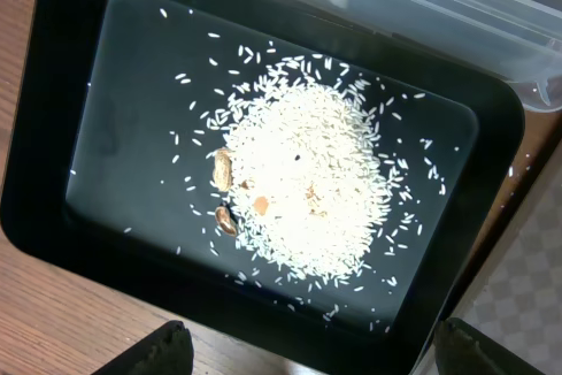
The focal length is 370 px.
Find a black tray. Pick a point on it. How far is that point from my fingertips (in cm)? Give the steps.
Where the fingertips would meet: pixel (305, 340), depth ≈ 9.5 cm
Black tray: pixel (68, 213), depth ≈ 26.8 cm
Ahead = object depth - fingertip depth = 26.8 - 9.5 = 17.3 cm
Right of the fingertips ≈ -17.4 cm
Down from the fingertips ≈ -3.0 cm
Distance = √(ahead² + right² + down²) = √(17.3² + (-17.4)² + (-3.0)²) = 24.7 cm
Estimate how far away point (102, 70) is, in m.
0.247
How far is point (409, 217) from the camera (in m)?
0.241
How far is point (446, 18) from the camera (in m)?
0.161
